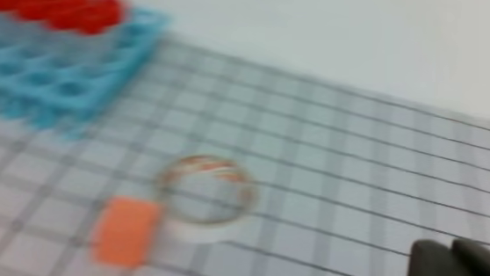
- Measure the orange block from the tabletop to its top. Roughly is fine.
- It stands 4 cm high.
